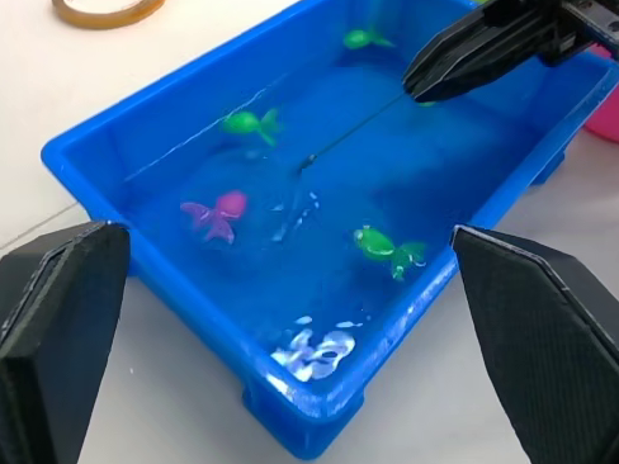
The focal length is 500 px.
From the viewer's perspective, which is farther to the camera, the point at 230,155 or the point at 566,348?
the point at 230,155

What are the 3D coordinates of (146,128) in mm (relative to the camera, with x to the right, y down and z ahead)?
(-93, -59, 278)

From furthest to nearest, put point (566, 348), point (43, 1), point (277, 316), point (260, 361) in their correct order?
point (43, 1) → point (277, 316) → point (260, 361) → point (566, 348)

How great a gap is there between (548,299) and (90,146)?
24.1 cm

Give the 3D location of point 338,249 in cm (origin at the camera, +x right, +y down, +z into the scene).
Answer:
(1.5, 1.0, 28.2)

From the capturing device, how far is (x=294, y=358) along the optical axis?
243mm

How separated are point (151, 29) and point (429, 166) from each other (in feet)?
0.948

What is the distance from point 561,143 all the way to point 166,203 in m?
0.217

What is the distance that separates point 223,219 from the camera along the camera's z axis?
0.947 ft

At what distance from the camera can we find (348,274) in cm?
27.2

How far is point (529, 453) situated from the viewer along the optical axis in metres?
0.077

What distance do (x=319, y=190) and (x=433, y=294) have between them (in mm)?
120

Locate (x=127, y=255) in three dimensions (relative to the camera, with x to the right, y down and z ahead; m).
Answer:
(-0.036, 0.005, 0.097)

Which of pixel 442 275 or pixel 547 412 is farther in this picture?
pixel 442 275

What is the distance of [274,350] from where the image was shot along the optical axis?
244 mm

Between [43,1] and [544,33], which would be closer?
[544,33]

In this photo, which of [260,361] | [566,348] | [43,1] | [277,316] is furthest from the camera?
[43,1]

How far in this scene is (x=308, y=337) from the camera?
0.250 meters

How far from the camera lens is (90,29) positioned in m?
0.440

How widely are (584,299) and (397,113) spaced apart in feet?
0.996

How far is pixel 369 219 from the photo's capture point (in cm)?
29.4

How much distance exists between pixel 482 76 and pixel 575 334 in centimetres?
20.3

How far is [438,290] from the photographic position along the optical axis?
211 millimetres
